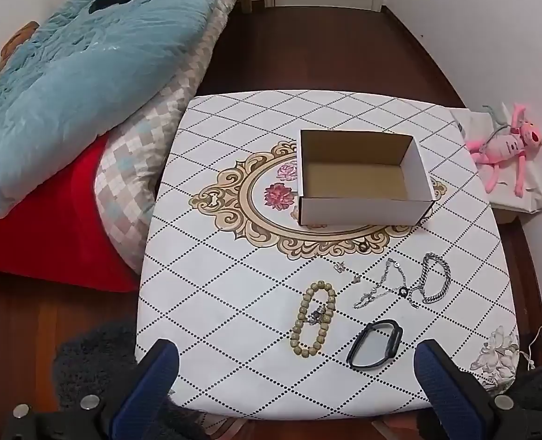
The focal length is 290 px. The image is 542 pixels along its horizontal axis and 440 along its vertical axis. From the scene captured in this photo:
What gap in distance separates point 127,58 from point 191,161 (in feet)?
0.89

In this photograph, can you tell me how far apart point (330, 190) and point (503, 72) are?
102.4cm

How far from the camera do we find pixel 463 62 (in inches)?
39.11

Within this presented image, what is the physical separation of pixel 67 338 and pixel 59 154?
2.451ft

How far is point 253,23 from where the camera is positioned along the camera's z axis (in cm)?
169.4

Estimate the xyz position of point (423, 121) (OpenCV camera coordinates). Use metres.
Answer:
(0.301, -0.210, 0.499)

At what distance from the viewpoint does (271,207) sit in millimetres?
420

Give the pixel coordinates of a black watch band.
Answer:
(375, 344)

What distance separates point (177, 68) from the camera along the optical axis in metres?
0.60

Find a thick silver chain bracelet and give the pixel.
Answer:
[434, 278]

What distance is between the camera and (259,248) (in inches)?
15.35

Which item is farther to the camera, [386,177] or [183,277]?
[386,177]

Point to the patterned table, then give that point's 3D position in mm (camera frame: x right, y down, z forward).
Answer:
(223, 314), at (-63, 119, 349)

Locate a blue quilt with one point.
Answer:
(59, 80)

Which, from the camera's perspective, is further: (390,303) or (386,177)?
(386,177)

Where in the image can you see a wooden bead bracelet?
(314, 319)

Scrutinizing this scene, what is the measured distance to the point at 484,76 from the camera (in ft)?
2.82

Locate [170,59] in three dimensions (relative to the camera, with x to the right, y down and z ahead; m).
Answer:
(-0.225, -0.359, 0.534)

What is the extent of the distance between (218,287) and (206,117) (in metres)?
0.34

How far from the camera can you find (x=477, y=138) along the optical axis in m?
0.80

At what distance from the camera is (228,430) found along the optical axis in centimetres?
36.2

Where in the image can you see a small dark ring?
(363,247)

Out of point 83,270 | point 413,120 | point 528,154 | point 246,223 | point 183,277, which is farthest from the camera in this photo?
point 528,154
